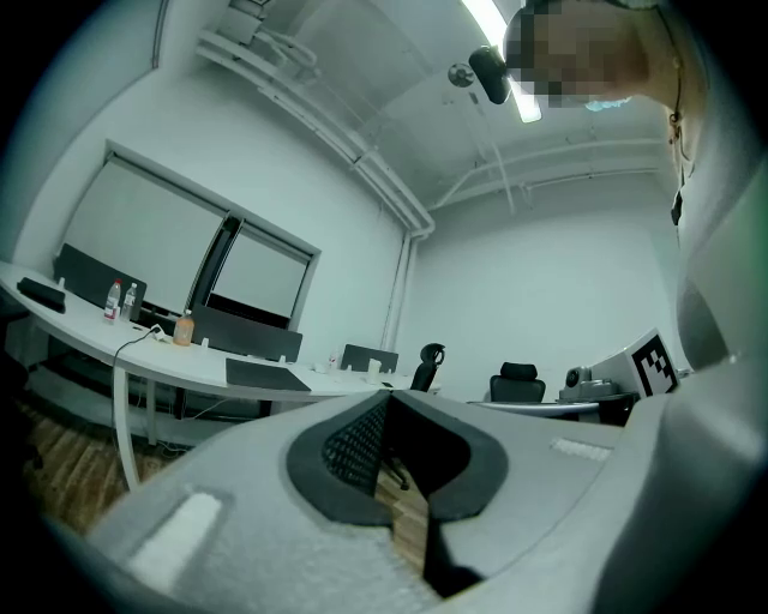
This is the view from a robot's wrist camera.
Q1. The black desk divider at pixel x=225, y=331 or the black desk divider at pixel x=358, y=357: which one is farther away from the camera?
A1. black desk divider at pixel x=358, y=357

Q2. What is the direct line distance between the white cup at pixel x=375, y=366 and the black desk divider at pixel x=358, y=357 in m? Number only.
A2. 0.447

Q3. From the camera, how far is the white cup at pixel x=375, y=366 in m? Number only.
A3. 1.314

